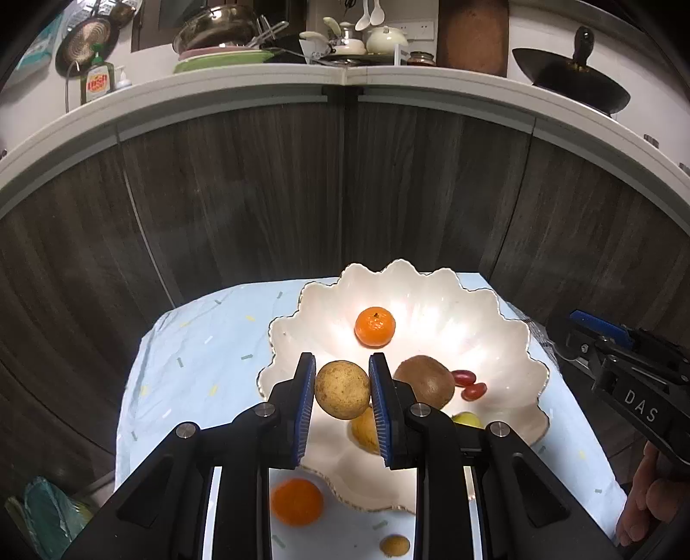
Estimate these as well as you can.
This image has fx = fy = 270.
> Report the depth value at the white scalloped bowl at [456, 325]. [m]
0.310 m.
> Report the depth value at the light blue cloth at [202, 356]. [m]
0.288 m.
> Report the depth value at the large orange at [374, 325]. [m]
0.289 m.
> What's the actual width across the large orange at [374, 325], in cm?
4.5 cm.
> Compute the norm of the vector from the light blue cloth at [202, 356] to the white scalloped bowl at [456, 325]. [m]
0.319 m.
